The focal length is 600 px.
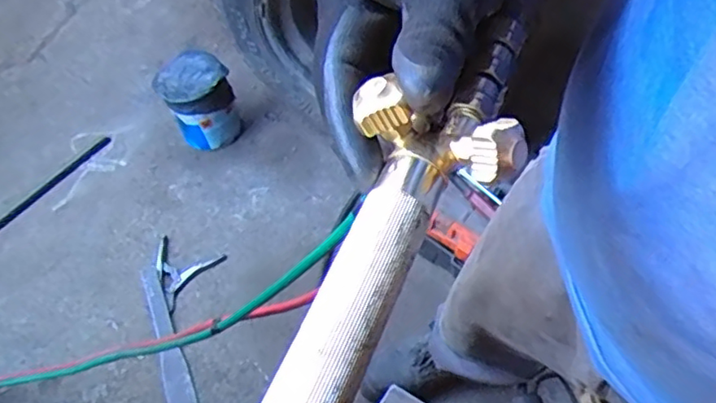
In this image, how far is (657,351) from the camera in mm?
326

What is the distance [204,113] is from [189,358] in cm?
61.4

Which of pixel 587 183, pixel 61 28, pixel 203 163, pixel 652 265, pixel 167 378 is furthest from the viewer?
pixel 61 28

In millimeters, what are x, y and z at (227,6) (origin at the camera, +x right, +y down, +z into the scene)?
(-307, -458, 1405)

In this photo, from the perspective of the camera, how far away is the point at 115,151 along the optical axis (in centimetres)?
164.3

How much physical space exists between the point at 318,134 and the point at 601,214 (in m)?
1.42

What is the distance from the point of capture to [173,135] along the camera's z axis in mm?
1672

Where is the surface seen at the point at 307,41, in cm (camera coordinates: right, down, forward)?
(-12.9, -40.9, 154.0)

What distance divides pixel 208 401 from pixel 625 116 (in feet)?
3.84

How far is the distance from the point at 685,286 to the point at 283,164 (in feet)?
4.63

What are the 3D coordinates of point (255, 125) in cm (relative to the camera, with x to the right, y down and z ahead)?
(-29.4, -21.8, 172.6)

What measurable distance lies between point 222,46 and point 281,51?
1.668ft

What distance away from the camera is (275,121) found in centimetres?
176.2

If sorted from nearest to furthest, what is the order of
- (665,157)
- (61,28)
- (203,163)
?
1. (665,157)
2. (203,163)
3. (61,28)

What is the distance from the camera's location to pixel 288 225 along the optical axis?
4.989 ft

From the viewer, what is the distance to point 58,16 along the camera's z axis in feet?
6.26

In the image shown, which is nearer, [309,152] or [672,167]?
[672,167]

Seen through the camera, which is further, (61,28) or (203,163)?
(61,28)

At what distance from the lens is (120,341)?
1.35m

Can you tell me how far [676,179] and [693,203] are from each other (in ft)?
0.05

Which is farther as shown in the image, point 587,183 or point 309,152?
point 309,152

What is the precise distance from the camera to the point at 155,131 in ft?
5.51

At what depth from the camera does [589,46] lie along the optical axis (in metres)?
0.37
